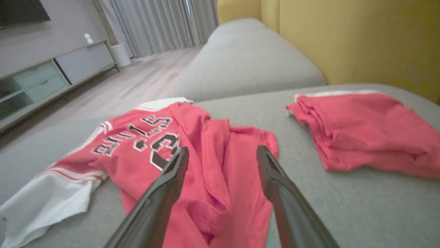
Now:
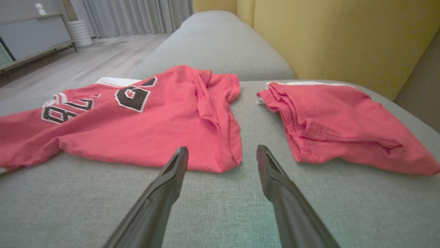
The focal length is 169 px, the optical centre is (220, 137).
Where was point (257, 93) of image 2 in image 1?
[287, 106]
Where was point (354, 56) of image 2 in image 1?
[388, 56]
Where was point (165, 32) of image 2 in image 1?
[193, 45]
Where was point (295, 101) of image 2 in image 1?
[322, 114]
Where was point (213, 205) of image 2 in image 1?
[253, 206]
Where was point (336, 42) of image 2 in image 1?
[366, 44]
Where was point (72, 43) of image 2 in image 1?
[115, 65]
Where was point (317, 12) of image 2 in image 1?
[343, 16]
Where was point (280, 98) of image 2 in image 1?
[308, 111]
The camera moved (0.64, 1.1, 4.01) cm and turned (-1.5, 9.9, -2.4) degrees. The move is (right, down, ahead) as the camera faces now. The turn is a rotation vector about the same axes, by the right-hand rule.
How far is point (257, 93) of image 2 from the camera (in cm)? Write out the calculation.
Same point in image 1: (287, 106)
Lens distortion: small
Corrected for the turn = (287, 106) rotated by (1.5, -9.9, 2.4) degrees = (257, 105)
Parallax in y = 105 - 93 = 12 px
Pixels from centre = 105 - 137 = -32 px
Depth = (focal length × move down - pixels from centre × move ahead) / parallax = (169 × 1.1 - (-32) × 4.01) / 12 = (185.9 - (-128.32)) / 12 = 314.22 / 12 = 26.2 cm
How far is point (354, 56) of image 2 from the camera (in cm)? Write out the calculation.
Same point in image 1: (388, 56)
Lens distortion: too large to triangulate
Estimated depth ≈ 43.5 cm
